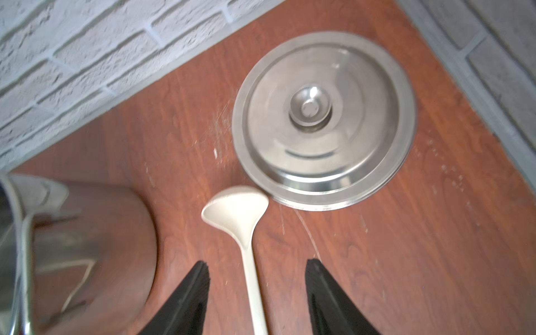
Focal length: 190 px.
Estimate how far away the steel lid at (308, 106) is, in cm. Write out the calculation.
Actual span ≈ 25.3 cm
Edge pixels: (260, 60), (387, 181)
Span in pixels = √((387 - 260)² + (181 - 60)²) = 175 px
Depth = focal length · actual span / span in pixels = 190 · 25.3 / 175 = 27.5 cm
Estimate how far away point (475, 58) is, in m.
0.24
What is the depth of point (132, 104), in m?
0.40
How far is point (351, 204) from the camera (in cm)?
24.9
